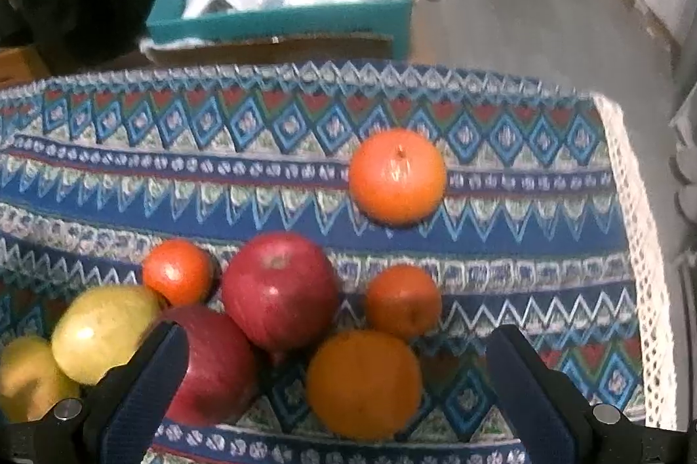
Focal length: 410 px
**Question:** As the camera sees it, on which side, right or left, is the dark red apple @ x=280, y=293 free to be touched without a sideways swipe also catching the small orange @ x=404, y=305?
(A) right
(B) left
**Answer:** B

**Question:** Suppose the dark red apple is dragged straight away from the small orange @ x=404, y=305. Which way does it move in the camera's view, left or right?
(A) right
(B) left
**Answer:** B

